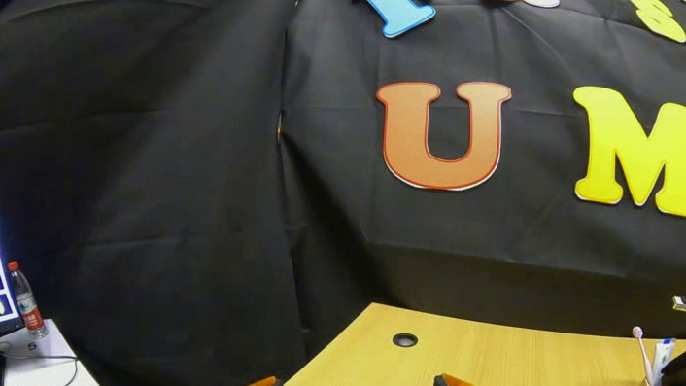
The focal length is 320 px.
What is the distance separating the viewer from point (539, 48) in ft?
1.721

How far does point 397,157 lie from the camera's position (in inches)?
27.28

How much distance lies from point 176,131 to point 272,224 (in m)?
0.348

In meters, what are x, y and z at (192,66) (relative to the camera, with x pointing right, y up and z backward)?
(-0.343, 0.350, -0.607)

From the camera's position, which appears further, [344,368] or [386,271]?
[386,271]

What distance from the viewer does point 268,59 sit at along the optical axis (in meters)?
0.739

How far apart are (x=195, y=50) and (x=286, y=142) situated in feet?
1.206

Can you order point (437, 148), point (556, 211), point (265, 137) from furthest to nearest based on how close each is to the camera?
1. point (265, 137)
2. point (437, 148)
3. point (556, 211)

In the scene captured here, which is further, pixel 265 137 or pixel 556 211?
pixel 265 137

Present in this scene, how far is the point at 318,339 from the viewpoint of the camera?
80.8 cm

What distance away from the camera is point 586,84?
47.2cm

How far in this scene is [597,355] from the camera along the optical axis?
40.2cm

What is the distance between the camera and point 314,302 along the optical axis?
2.615 feet

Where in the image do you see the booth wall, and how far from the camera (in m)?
[154, 152], 0.568 m

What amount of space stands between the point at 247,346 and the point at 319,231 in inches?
15.52

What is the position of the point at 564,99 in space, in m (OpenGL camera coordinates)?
(0.446, 0.254, -0.508)

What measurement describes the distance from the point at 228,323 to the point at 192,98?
605 mm

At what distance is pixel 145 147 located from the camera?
55.5 cm
